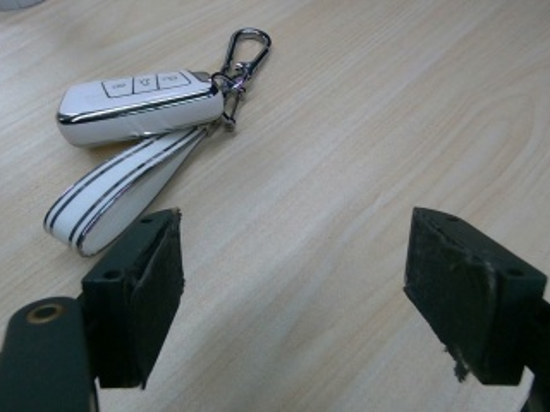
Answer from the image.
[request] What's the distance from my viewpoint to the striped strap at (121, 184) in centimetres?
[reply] 13.8
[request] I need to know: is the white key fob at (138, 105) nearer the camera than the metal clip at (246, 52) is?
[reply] Yes.
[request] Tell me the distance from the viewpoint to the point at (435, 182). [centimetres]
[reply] 16.4
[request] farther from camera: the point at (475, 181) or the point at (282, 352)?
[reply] point at (475, 181)
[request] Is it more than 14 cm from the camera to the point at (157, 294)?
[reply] No.
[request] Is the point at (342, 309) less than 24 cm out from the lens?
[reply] Yes.
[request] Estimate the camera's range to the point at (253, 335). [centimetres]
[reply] 12.8
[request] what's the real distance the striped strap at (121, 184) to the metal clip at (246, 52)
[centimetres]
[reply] 10.6
